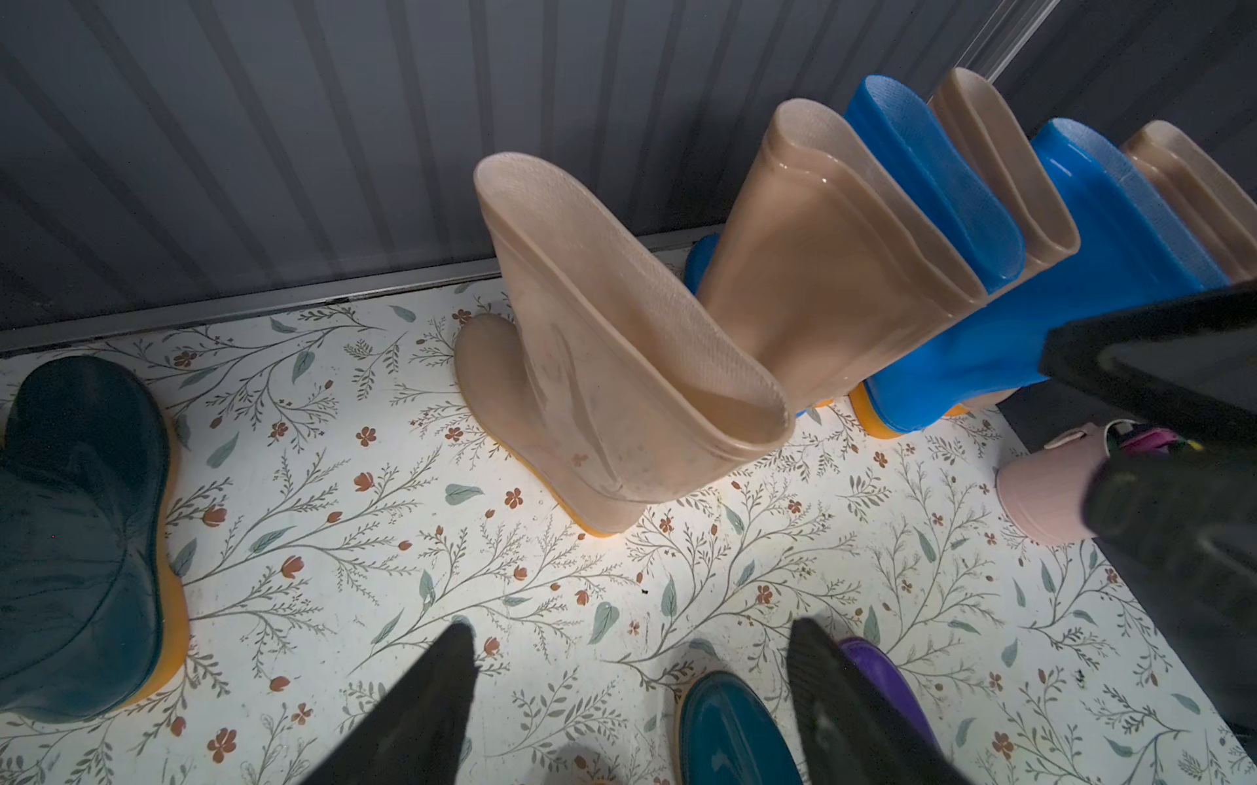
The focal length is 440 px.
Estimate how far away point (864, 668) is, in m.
0.36
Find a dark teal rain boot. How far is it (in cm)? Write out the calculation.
Location: (730, 745)
Edges: (677, 728), (777, 728)
Apparent size = 777 - 677 = 100 px
True size: about 7.4 cm
Depth = focal length * true size / apparent size = 440 * 7.4 / 100 = 32.6 cm
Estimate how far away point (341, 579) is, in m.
0.34
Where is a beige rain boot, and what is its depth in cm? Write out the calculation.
Location: (835, 282)
Edges: (746, 180), (897, 358)
Apparent size = sqrt((897 - 746)^2 + (358 - 180)^2) = 233 px
True size: about 13.7 cm
Depth = focal length * true size / apparent size = 440 * 13.7 / 233 = 25.9 cm
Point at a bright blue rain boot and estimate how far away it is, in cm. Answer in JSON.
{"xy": [1141, 263], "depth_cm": 28.9}
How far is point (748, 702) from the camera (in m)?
0.33
